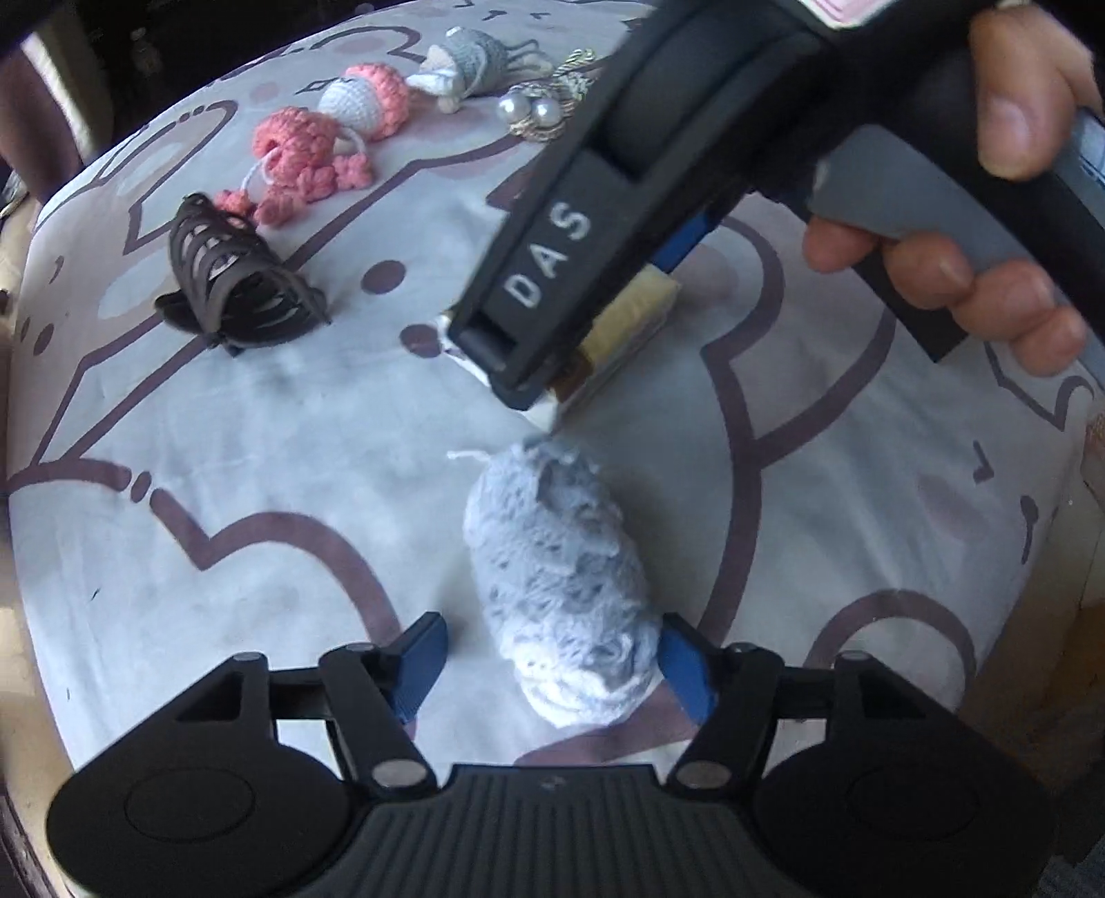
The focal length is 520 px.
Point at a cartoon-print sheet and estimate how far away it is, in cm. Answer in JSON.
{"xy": [819, 490], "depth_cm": 17.9}
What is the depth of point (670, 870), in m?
0.043
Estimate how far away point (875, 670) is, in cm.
8.1
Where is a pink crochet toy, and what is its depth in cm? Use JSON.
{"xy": [301, 163], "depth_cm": 19.6}
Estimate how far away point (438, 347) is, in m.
0.189
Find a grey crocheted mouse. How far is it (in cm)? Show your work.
Location: (561, 587)
Endpoints: (514, 446), (607, 723)
Apparent size = sqrt((607 - 514)^2 + (723 - 446)^2) = 292 px
Real size: about 7.8 cm
Distance from the camera = focal length * real size / apparent size = 520 * 7.8 / 292 = 13.9 cm
